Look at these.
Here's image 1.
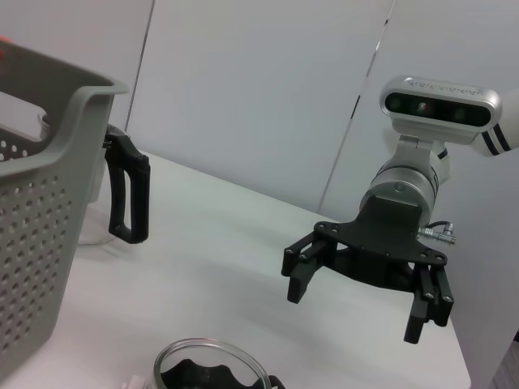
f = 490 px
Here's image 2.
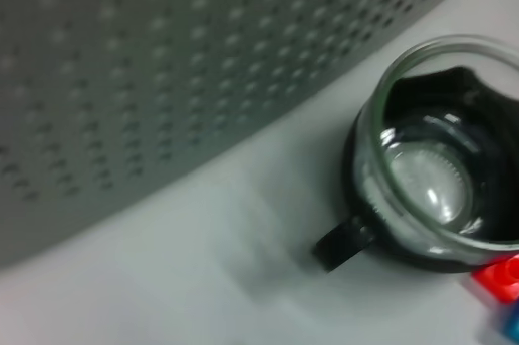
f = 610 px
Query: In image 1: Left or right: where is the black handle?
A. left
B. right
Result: A
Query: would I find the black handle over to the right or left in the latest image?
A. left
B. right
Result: B
